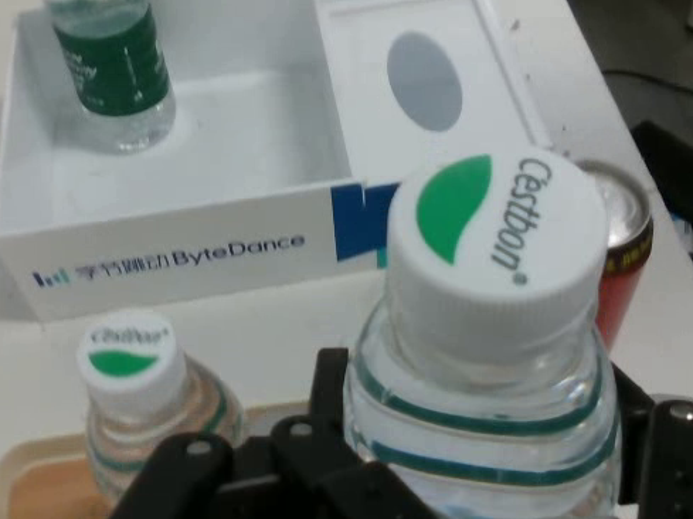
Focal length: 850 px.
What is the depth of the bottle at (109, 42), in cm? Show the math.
Physical size: about 5.7 cm
Edge pixels: (64, 56), (155, 29)
Apparent size = sqrt((155 - 64)^2 + (56 - 29)^2) = 95 px
Distance from the camera = focal length * physical size / apparent size = 850 * 5.7 / 95 = 51.0 cm
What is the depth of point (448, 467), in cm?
16.0
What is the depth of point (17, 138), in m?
0.51
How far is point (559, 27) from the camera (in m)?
0.64
